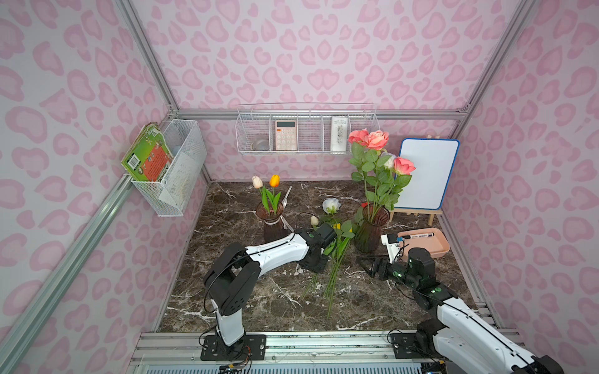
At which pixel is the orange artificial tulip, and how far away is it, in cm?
(270, 201), 86.3 cm
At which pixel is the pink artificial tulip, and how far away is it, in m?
(257, 181), 0.819 m
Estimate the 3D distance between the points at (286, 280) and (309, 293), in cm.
10.1
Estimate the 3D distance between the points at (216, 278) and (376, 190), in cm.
57.7
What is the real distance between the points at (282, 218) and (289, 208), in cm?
21.1
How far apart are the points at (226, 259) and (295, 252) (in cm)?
16.8
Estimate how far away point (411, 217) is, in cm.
107.4
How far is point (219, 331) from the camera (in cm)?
59.6
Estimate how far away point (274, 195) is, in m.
0.84
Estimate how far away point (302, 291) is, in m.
0.87
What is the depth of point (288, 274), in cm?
90.8
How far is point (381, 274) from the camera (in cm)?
71.1
